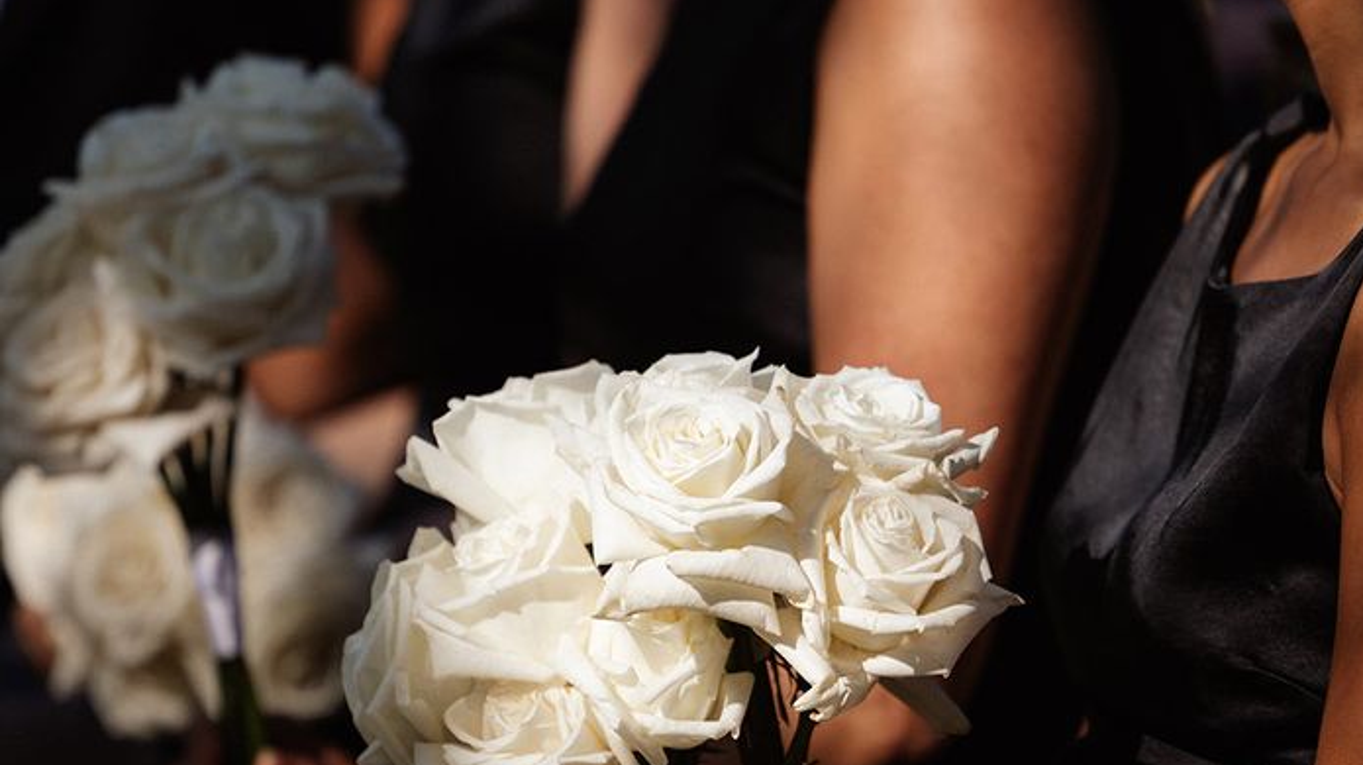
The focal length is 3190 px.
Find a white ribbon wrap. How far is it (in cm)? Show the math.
Location: (218, 589)
Endpoints: (208, 534), (230, 656)
Span in the image = √((230 - 208)² + (656 - 534)²) = 124 px
Actual span ≈ 6.0 cm
Distance from the camera = focal length × actual span / span in the image = 3190 × 6.0 / 124 = 154.4 cm
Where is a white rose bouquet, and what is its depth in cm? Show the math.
Location: (663, 601)
Endpoints: (363, 730), (987, 448)
Span in the image = √((987 - 363)² + (730 - 448)²) = 685 px
Actual span ≈ 23.0 cm
Distance from the camera = focal length × actual span / span in the image = 3190 × 23.0 / 685 = 107.1 cm
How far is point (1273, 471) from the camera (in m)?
1.115
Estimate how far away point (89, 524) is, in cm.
157.9
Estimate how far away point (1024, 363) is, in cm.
135.0
